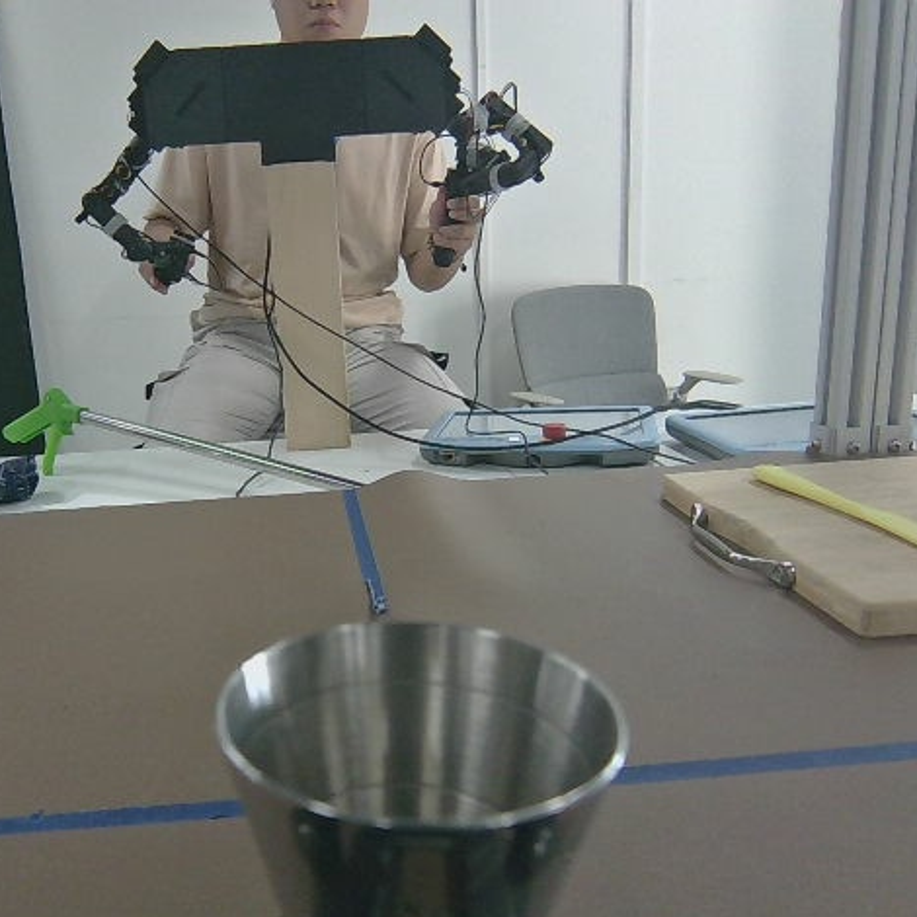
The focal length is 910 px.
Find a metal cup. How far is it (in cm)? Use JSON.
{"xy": [422, 769], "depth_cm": 27.0}
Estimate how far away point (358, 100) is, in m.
1.200
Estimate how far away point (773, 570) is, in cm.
47.2
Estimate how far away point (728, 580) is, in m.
0.484
